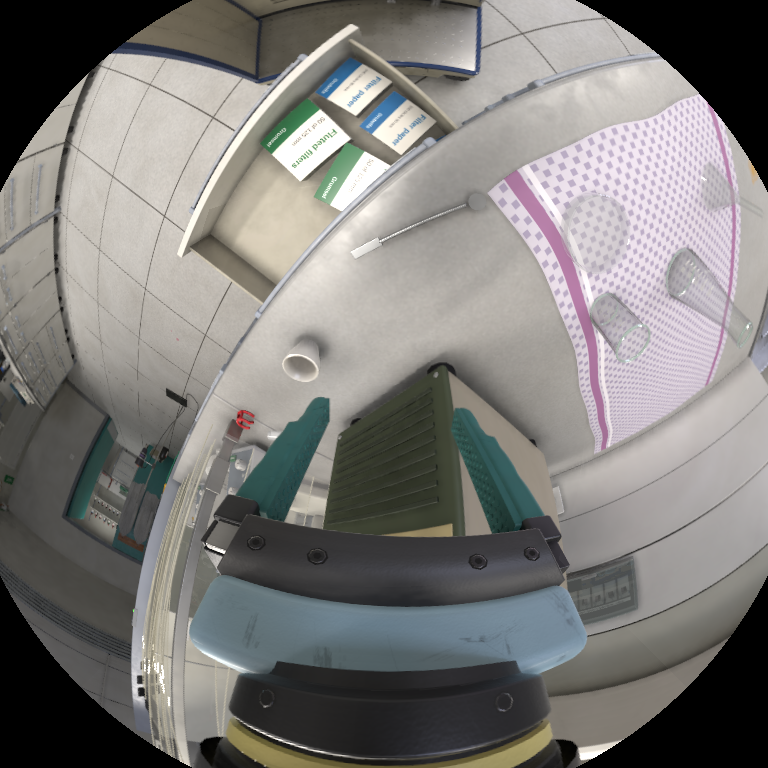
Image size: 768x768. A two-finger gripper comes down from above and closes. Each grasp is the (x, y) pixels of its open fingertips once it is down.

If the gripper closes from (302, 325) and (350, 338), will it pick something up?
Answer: No

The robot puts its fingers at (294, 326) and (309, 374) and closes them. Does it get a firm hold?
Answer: Yes

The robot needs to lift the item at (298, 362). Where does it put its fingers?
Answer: [[283, 342], [330, 361]]

